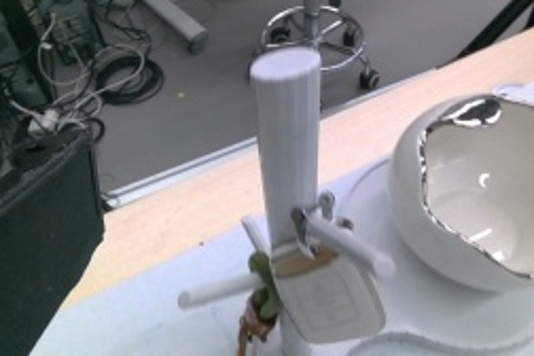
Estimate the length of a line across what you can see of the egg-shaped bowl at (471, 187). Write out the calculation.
Actual size ≈ 12.4 cm
Edges: (474, 96), (474, 287)
Size in the image = 287 − 96 = 191 px
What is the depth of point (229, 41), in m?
1.637
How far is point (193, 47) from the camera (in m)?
1.595
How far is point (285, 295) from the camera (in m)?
0.182
